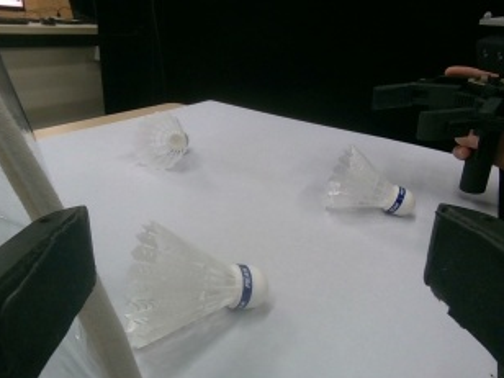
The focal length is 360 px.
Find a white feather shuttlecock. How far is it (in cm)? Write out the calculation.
Location: (161, 136)
Edge pixels: (136, 140), (187, 140)
Apparent size = 187 − 136 = 51 px
True size ≈ 5.8 cm
Distance = focal length × true size / apparent size = 360 × 5.8 / 51 = 40.9 cm
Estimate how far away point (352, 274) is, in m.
0.253
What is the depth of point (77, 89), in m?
1.532
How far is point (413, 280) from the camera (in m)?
0.251
